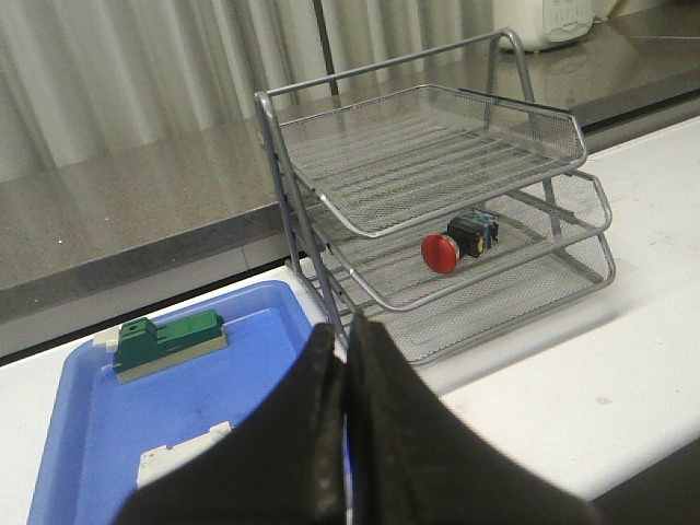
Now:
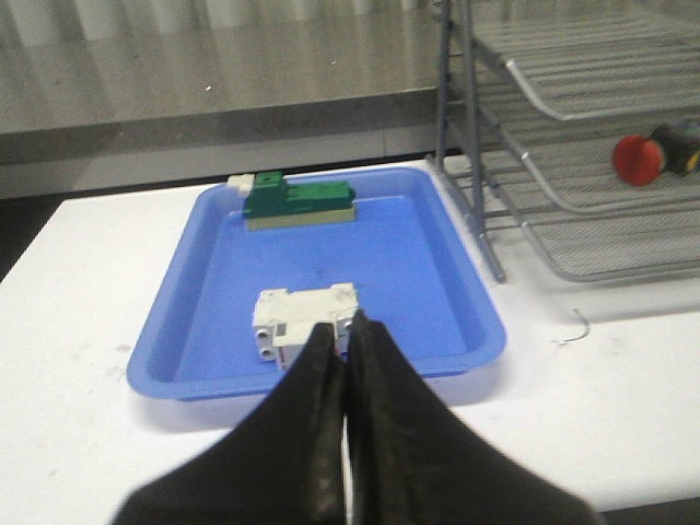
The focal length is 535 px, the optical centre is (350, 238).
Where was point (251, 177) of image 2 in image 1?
[116, 330]
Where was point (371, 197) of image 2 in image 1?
[240, 317]
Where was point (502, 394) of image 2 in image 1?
hidden
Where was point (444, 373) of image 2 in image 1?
hidden
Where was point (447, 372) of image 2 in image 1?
hidden
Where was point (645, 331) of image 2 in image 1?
[485, 394]
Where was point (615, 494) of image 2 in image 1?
out of view
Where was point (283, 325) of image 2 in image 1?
hidden
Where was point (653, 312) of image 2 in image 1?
[489, 373]
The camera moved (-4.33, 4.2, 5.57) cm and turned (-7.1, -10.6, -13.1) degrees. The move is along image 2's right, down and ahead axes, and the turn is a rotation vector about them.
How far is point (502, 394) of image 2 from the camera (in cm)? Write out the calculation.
Same point in image 1: hidden, so can't triangulate
Estimated depth ≈ 36.1 cm
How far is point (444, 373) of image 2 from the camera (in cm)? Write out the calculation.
Same point in image 1: hidden, so can't triangulate
Estimated depth ≈ 35.2 cm
